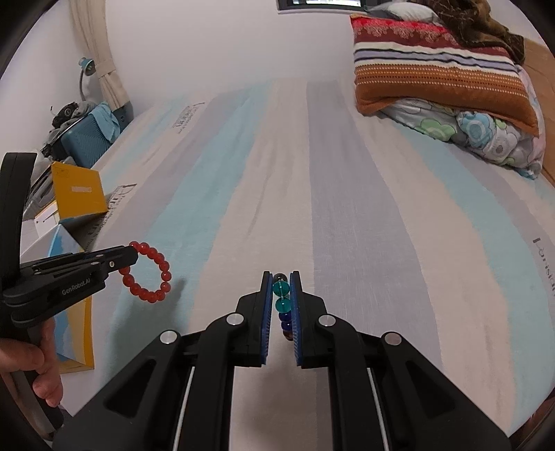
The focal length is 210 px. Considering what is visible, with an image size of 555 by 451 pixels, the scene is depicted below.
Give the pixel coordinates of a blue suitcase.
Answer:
[86, 138]

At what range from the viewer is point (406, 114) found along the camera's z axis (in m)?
0.54

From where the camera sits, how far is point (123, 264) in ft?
0.49

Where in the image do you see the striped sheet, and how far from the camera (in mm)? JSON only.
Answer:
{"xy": [312, 173], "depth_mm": 416}

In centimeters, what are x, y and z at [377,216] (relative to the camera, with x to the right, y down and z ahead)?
(15.0, -1.5, 31.6)

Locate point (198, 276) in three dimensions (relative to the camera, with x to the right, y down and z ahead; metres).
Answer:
(-0.117, 0.070, 0.275)

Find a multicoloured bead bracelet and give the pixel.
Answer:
(281, 305)

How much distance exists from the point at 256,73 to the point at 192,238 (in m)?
0.94

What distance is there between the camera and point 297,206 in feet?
1.16

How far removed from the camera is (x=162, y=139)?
686mm

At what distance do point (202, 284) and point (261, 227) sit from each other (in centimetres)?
12.4

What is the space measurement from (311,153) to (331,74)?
0.70 metres

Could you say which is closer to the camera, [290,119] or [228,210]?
[228,210]

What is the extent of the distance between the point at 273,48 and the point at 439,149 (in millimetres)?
843

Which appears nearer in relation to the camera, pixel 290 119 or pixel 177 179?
pixel 177 179

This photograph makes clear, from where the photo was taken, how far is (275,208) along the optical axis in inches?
13.96

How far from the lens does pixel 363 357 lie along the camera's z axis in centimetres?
5.3

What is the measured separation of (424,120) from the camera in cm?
51.1

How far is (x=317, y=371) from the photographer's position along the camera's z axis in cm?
18.1

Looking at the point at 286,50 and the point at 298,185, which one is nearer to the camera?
the point at 298,185
